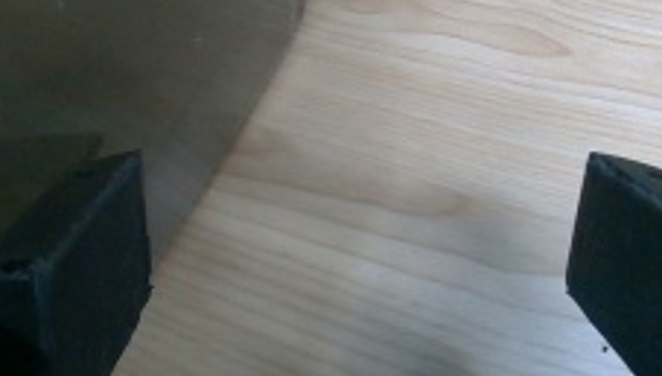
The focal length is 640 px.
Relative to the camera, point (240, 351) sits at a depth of 13 centimeters.
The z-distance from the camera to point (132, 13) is 11 centimeters.
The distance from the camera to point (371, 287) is 14 centimeters.
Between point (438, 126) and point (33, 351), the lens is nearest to point (33, 351).
